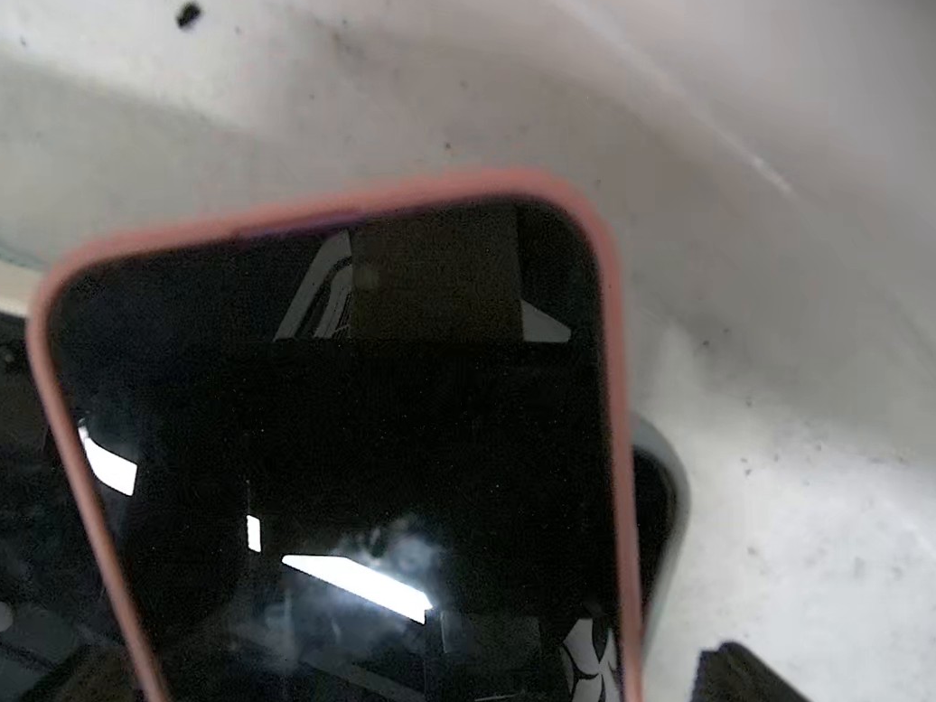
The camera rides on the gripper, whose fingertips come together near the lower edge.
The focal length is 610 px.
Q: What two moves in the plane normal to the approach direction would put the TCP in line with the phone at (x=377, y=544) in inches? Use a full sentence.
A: To face the phone at (x=377, y=544) head-on, the hand should translate 0.4 inches left and 0.7 inches up.
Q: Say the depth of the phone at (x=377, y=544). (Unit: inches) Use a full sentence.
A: By my estimate, the phone at (x=377, y=544) is 3.7 inches from the camera.
